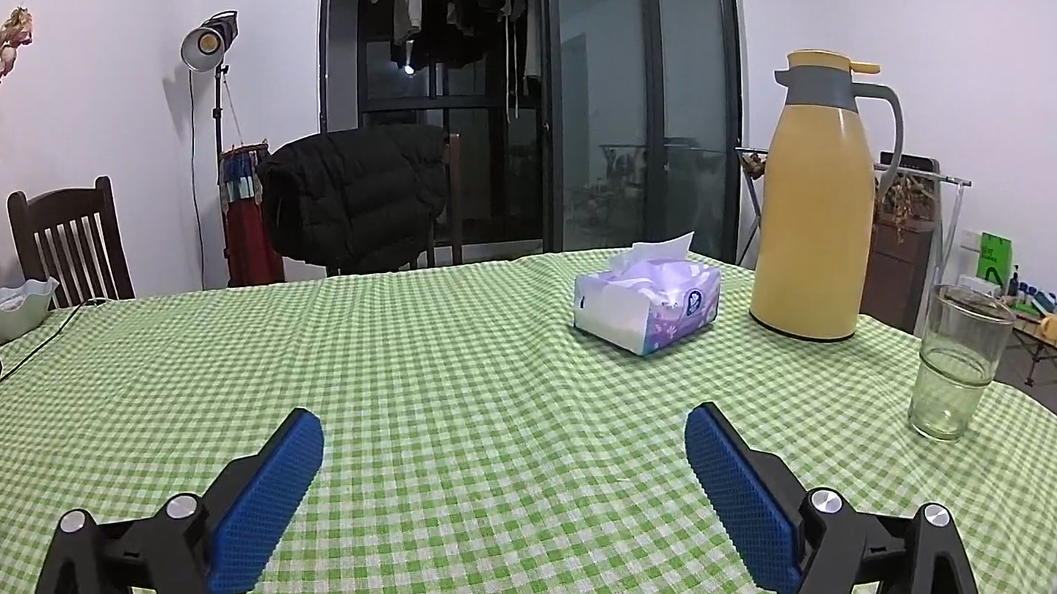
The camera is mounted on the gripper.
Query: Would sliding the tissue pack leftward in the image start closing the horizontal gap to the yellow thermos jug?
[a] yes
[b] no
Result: [b]
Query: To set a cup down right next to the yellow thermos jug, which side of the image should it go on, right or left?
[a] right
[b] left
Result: [a]
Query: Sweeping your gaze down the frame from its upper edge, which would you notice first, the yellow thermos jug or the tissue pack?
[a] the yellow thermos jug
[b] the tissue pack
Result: [a]
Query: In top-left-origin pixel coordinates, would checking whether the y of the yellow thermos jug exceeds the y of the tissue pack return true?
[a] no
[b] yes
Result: [a]
